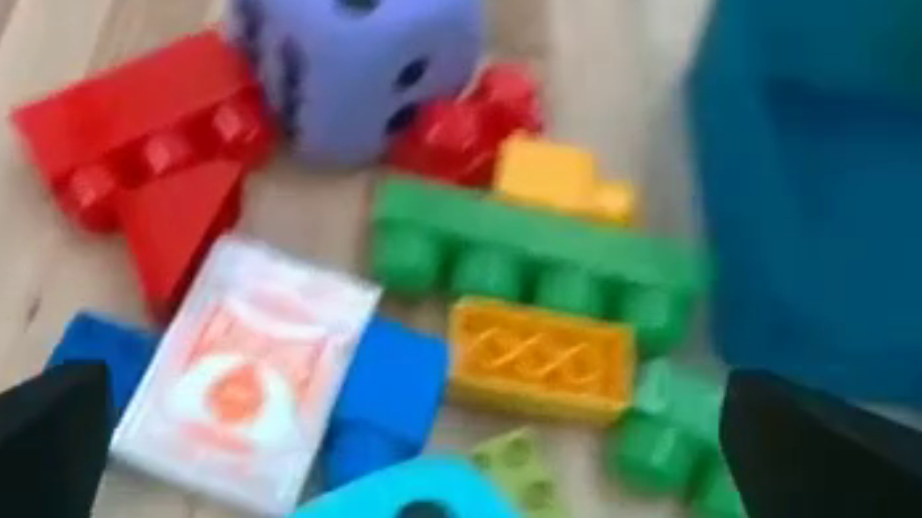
To grasp the orange brick, what opening width is needed (meters)?
0.039 meters.
Could you tell me how long the orange brick is in the real world (meters)?
0.067 meters.
Using depth, how far is the orange brick seen at column 548, row 352 from the white picture card seen at column 247, row 368 (meters)?
0.109 meters.
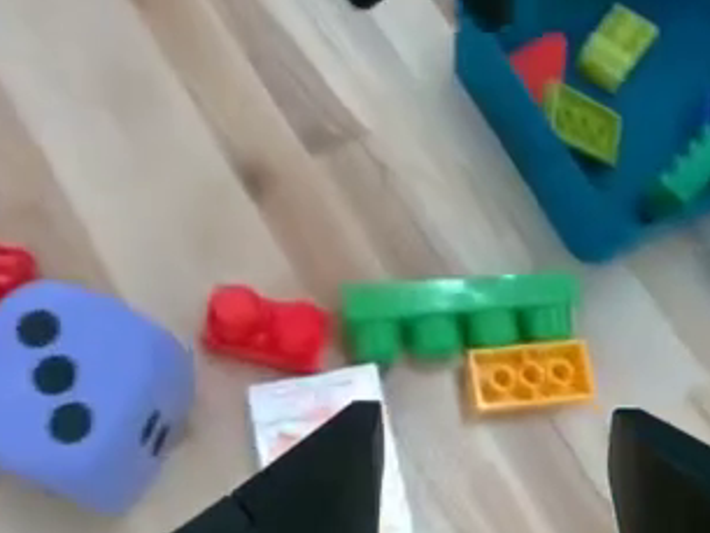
To grasp the small red brick, what opening width is needed (meters)?
0.036 meters.
Could you tell me how long the small red brick is in the real world (meters)?
0.060 meters.
